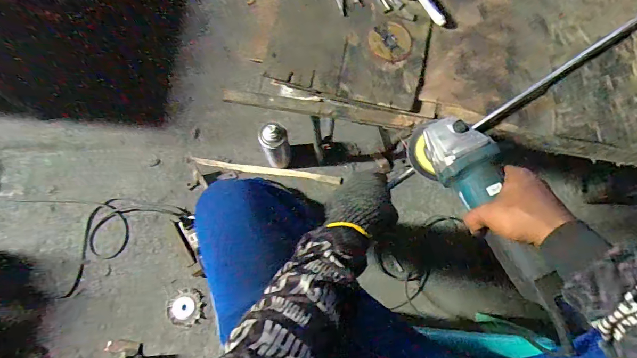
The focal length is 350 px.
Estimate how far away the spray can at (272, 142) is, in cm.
83.0
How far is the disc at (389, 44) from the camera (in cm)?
55.6
